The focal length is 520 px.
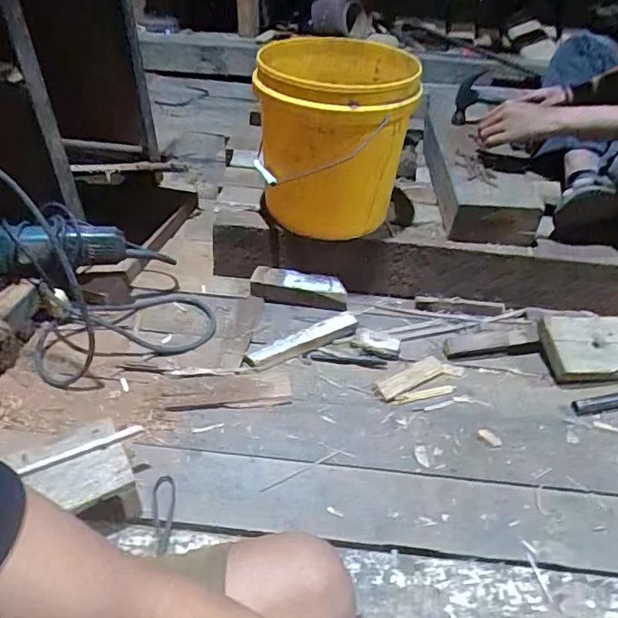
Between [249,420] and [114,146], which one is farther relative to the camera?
[114,146]

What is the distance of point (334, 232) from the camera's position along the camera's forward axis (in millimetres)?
947

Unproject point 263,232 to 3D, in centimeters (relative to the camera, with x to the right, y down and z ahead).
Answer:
(-8.2, -13.9, 94.7)

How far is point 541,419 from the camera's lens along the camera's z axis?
0.780 m

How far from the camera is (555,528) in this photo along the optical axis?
0.652 m

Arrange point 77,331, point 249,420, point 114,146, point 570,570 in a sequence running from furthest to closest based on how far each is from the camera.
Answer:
point 114,146 → point 77,331 → point 249,420 → point 570,570

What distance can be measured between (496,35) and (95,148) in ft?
5.028

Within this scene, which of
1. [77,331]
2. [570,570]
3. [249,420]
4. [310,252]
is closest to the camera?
[570,570]

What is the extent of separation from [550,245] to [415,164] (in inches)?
12.53

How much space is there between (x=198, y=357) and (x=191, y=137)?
97.5 centimetres

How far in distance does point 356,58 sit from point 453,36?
4.204ft

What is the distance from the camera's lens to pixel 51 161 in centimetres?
85.8

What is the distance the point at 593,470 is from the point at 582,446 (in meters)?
0.039

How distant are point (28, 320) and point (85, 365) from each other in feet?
0.436

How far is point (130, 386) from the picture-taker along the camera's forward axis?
776mm

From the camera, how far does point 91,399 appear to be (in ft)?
2.478

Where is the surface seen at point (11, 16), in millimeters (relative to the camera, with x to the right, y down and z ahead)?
(-408, -402, 713)

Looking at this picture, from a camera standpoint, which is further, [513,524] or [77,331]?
[77,331]

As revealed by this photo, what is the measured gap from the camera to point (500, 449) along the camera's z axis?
0.735 metres

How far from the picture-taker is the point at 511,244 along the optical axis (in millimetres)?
906

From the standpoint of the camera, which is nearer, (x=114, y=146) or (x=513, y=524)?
(x=513, y=524)

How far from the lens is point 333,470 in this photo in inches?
27.34

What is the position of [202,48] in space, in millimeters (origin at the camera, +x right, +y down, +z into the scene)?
(-375, -921, 1832)
